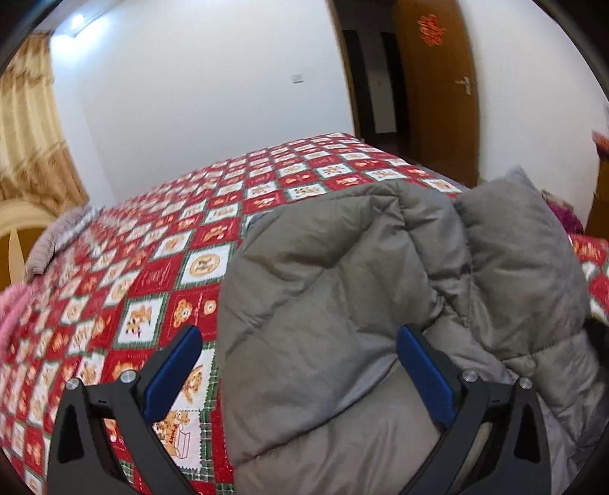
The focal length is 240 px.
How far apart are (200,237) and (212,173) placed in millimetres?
587

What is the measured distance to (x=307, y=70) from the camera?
157.5 centimetres

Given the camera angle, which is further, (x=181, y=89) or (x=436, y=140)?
(x=436, y=140)

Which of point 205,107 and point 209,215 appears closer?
point 209,215

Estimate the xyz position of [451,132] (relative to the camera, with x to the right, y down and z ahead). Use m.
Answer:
(1.331, -1.053, 1.623)

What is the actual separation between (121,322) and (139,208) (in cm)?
68.1

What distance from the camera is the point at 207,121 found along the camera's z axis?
163.2cm

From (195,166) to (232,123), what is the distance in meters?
0.493

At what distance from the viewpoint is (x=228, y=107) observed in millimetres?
1619

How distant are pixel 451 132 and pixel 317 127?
1234mm

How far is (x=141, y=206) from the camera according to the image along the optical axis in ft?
2.530

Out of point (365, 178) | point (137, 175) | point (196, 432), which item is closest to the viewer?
point (196, 432)

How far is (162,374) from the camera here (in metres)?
0.062

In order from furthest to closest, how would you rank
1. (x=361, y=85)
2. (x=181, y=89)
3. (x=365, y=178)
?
1. (x=361, y=85)
2. (x=181, y=89)
3. (x=365, y=178)

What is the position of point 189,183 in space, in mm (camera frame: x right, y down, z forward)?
(-463, -265, 849)

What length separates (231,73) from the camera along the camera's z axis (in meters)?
1.459

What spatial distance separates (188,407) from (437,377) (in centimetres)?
20.7

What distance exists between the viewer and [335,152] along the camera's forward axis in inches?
27.64

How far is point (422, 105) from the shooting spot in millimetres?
1821

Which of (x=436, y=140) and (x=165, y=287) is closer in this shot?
(x=165, y=287)

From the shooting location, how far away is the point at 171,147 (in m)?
1.657

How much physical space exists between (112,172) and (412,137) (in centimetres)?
313.5

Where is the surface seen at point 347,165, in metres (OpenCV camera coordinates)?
(0.115, -0.219, 0.588)
